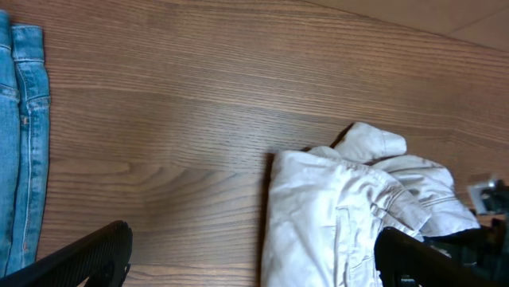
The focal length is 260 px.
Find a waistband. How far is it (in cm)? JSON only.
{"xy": [27, 33], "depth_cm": 28.6}
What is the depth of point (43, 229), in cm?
29.4
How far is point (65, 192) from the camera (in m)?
0.30
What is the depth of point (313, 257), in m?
0.31
